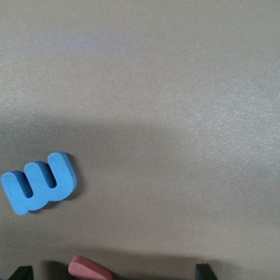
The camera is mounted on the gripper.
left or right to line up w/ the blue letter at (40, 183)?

Left

